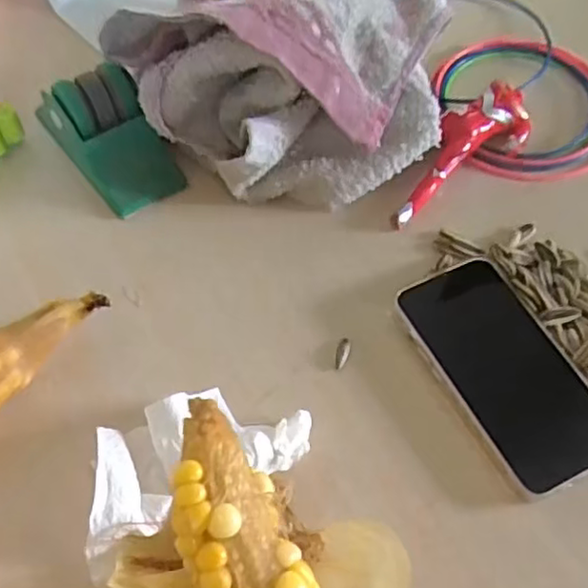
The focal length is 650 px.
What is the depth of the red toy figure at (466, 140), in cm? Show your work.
Endpoints: (392, 221), (531, 125)
Physical size ≈ 11.5 cm
Apparent size = sqrt((531 - 392)^2 + (221 - 125)^2) = 169 px
Distance from the camera = focal length * physical size / apparent size = 650 * 11.5 / 169 = 44.2 cm
